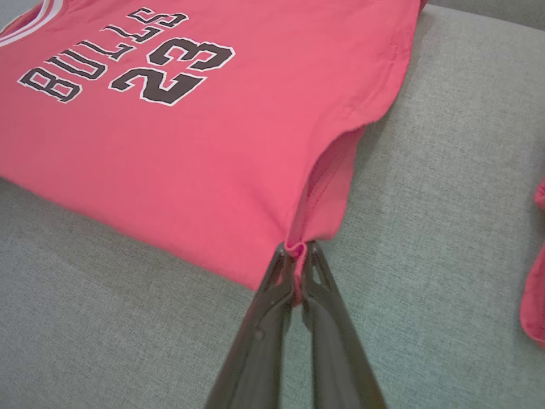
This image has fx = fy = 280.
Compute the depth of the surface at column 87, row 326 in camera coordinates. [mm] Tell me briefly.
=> 191 millimetres.
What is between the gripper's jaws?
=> A corner of the jersey
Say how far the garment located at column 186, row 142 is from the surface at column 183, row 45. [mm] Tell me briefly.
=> Just about 122 millimetres.
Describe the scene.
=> A pinkish-red jersey with dark, white-edged lettering lies on a grey-green fabric surface. Dark gripper jaws reach in from the bottom and are pinching the jersey's corner. Part of another pinkish-red item shows at the right edge.
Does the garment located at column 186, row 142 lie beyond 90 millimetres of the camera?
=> yes
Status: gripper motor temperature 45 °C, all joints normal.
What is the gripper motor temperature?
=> 45 °C
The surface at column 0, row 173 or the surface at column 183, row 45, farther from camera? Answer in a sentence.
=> The surface at column 183, row 45 lies farther out.
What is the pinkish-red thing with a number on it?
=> It is a sleeveless-style sports jersey.
